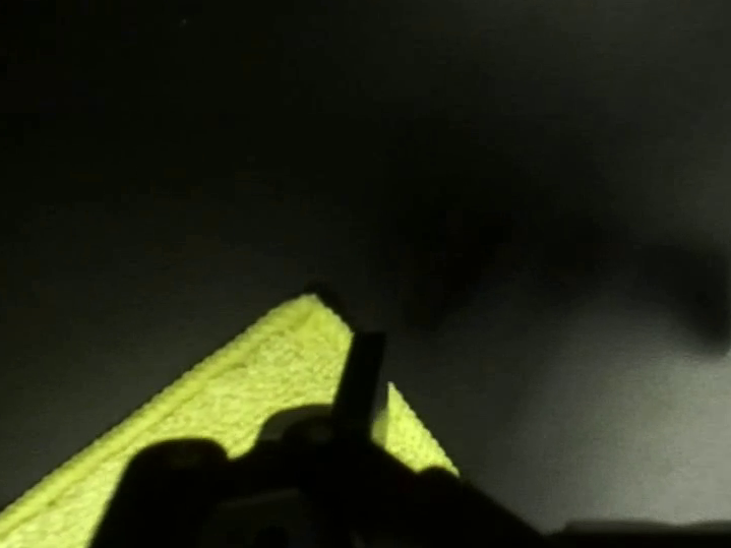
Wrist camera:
In this picture, how far from the camera is pixel x=516, y=251?
Answer: Somewhere near 18.1 centimeters.
When you look at this photo, can you tell me which of the two, pixel x=47, y=535 or pixel x=505, y=130, is positioned farther away from the camera that took it?
Answer: Probably pixel x=47, y=535.
is pixel x=223, y=128 further away than 30 centimeters from cam
(yes/no)
Answer: No
How far away does pixel x=699, y=452 sit from the point where this was shot?
Answer: Close to 18.6 centimeters.
Depth reading at pixel x=643, y=344?
Answer: 18.2 centimeters, roughly.
